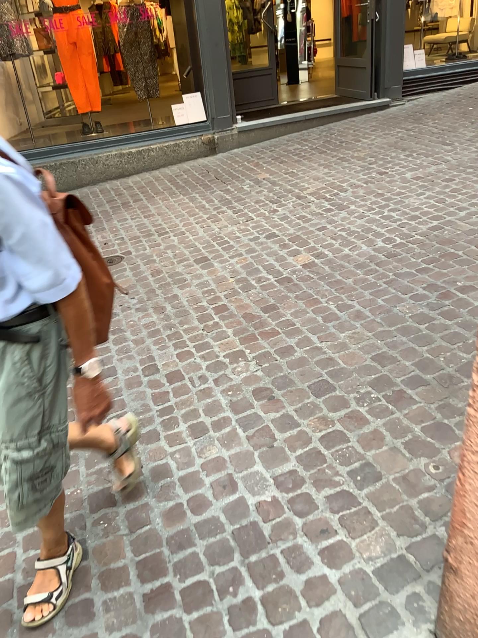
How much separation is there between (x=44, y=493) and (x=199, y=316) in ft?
5.41

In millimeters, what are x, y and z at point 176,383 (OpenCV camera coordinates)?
(-273, 320, 2367)

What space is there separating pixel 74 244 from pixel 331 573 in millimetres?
1097

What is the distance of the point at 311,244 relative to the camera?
350 centimetres

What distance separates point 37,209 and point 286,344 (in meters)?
1.61

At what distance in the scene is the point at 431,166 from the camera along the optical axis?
14.8ft

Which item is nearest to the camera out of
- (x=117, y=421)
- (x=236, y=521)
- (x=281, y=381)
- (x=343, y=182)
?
(x=236, y=521)

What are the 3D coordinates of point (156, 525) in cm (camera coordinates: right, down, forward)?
(-26, 68, 169)

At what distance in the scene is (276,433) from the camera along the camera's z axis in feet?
6.49

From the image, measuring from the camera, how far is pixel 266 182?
4.88 metres

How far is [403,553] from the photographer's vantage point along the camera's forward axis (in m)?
1.47

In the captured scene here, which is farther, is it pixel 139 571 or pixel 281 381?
pixel 281 381

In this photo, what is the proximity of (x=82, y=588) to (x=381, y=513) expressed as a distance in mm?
901

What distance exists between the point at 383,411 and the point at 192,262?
194 centimetres

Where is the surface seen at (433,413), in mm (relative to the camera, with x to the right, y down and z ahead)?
(704, 366, 1912)

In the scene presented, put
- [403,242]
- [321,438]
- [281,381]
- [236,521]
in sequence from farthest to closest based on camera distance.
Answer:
[403,242]
[281,381]
[321,438]
[236,521]

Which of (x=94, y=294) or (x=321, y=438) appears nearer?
(x=94, y=294)

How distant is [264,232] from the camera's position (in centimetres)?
384

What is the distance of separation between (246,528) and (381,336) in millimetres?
1153

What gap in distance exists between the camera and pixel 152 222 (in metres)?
4.38

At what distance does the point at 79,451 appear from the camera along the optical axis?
79.4 inches

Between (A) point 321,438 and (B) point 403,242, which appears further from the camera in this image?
(B) point 403,242

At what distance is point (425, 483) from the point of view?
1655 millimetres
